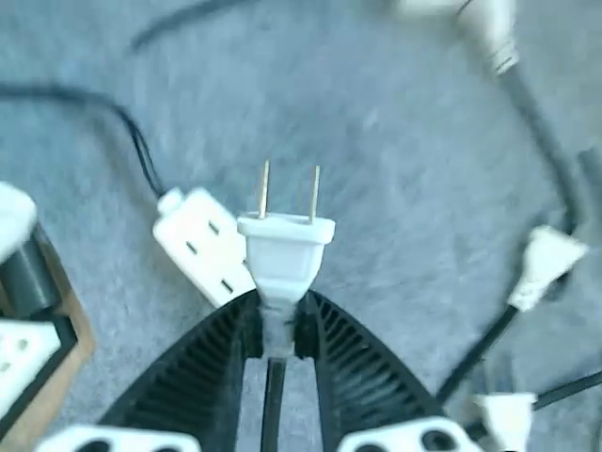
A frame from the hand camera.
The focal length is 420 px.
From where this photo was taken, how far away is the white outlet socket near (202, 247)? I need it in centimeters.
18 cm
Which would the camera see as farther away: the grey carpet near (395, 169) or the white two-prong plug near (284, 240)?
The grey carpet
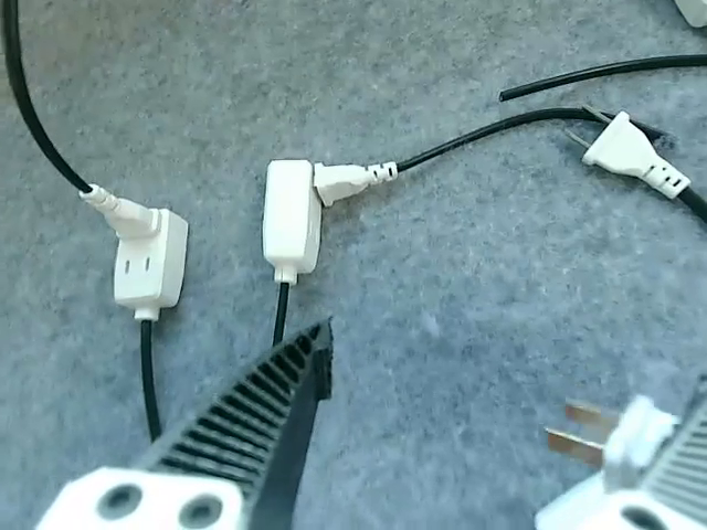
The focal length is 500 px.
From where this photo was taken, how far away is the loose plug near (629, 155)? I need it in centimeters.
19 cm
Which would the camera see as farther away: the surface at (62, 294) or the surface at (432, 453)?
The surface at (62, 294)
